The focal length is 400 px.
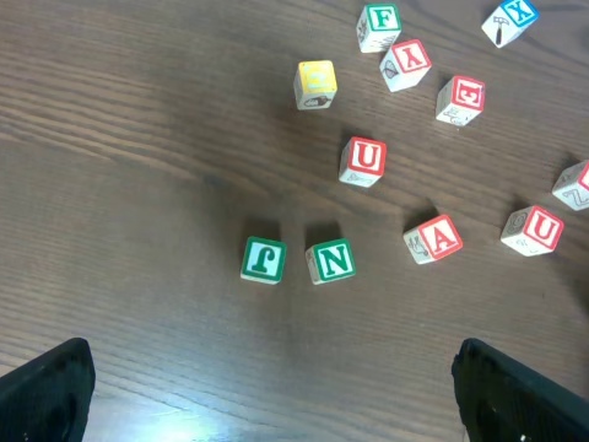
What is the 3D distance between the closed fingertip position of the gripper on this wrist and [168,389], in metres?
0.242

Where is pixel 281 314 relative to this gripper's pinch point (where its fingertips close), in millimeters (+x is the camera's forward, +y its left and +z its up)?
(231, 4, -43)

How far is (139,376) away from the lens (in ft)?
0.977

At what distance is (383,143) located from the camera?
0.378 meters

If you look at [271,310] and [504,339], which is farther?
[504,339]

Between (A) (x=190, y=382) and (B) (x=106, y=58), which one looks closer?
(A) (x=190, y=382)

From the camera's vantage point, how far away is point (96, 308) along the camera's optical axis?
0.996ft

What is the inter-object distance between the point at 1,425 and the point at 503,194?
1.336ft

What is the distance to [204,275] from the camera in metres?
0.323

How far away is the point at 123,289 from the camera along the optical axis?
0.310 meters

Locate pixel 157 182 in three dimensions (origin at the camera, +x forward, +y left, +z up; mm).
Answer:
(335, 118, 33)

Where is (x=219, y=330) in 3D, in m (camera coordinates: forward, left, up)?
(0.315, 0.061, -0.088)

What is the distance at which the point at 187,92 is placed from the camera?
0.359 meters

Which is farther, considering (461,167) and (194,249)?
(461,167)

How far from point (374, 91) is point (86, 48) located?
0.273 meters

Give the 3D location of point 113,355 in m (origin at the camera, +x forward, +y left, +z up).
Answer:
(0.298, 0.140, -0.104)

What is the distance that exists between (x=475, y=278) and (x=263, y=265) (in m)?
0.192

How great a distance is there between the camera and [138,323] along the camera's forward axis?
1.005ft

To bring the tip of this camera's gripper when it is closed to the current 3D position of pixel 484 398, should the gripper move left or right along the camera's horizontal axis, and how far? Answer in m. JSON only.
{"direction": "right", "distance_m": 0.045}

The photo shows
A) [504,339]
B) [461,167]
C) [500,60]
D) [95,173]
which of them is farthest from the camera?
[500,60]

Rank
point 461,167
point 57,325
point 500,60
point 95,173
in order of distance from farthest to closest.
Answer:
point 500,60 > point 461,167 > point 95,173 > point 57,325

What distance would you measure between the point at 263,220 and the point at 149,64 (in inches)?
7.12

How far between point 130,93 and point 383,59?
0.238 meters

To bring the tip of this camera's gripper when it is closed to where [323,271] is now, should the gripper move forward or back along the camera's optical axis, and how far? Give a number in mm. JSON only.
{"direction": "forward", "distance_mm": 215}

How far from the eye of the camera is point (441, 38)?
0.416 m

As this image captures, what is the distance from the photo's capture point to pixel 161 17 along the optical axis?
1.227 ft

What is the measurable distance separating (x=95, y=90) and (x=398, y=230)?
0.298m
